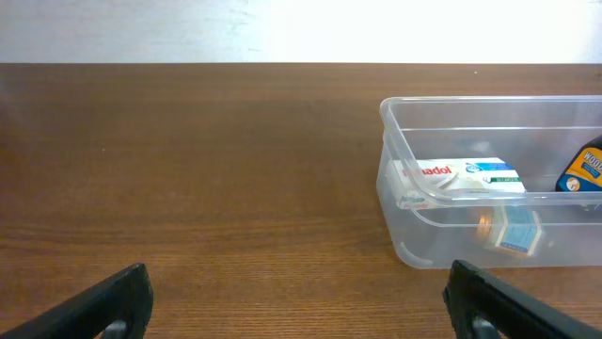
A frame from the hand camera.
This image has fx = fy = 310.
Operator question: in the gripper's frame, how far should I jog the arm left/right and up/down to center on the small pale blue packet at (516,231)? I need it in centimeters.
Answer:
It's 16.2 cm to the right and 7.0 cm down.
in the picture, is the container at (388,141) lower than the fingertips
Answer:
No.
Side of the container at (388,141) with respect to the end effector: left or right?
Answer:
Right for the container at (388,141).
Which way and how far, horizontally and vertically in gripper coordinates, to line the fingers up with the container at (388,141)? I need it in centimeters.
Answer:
The alignment correction needed for the container at (388,141) in the gripper's frame is 7.3 cm to the right and 2.1 cm down.
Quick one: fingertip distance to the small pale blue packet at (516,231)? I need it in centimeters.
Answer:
21.1 cm away.
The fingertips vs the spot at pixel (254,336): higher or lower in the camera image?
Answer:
The fingertips are higher in the camera image.
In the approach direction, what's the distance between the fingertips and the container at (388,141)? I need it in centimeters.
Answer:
About 17.4 cm.
